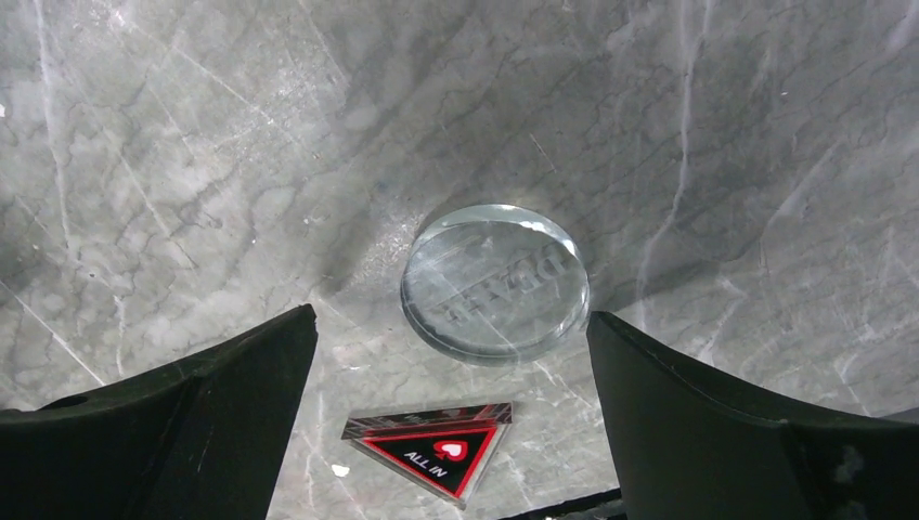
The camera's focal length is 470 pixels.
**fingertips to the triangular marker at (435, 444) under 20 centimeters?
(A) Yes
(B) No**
A

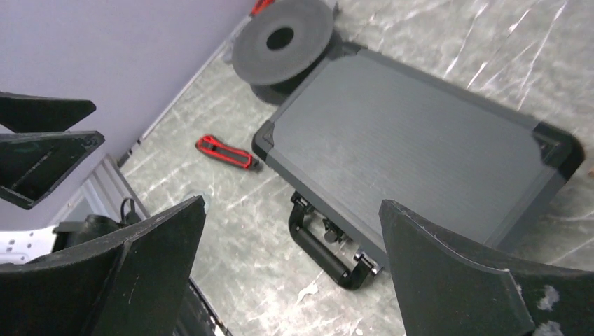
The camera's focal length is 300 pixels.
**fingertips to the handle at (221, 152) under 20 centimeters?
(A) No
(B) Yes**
A

